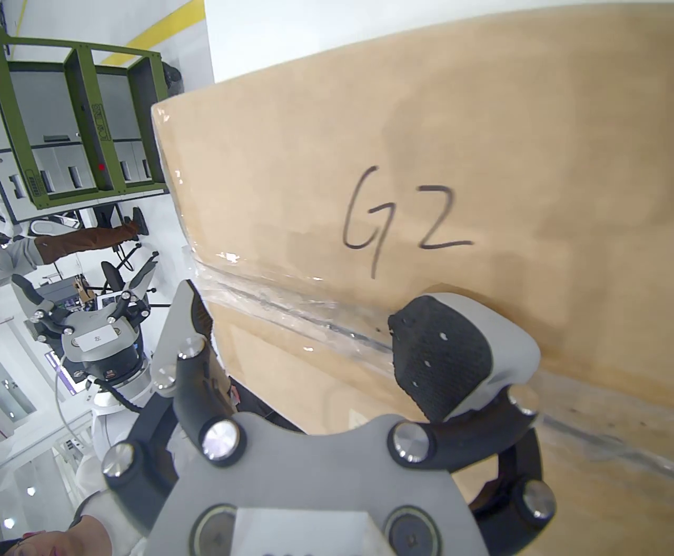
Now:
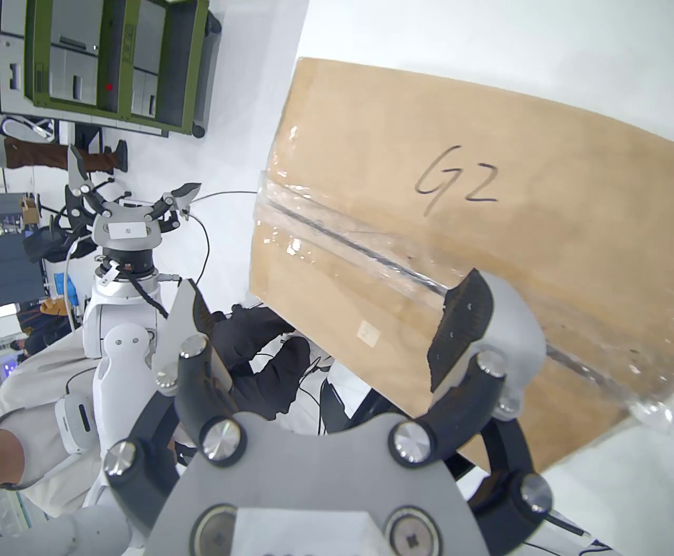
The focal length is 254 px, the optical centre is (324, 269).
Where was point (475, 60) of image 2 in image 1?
[410, 5]
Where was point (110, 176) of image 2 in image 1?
[137, 242]
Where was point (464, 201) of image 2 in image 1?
[421, 251]
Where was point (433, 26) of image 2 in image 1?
out of view
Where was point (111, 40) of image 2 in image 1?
[87, 124]
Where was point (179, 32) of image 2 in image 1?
[144, 93]
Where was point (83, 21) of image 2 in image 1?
[57, 115]
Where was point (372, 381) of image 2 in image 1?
hidden
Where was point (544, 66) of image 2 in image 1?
out of view
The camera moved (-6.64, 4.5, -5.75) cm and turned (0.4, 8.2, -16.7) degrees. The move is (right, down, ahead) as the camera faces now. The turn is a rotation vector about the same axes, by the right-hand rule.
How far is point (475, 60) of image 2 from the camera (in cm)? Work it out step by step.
Match in image 1: (410, 5)
Lens distortion: too large to triangulate
Depth: about 24.9 cm
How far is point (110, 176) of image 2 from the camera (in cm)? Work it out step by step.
Match in image 1: (137, 242)
Lens distortion: too large to triangulate
Depth: about 237.5 cm
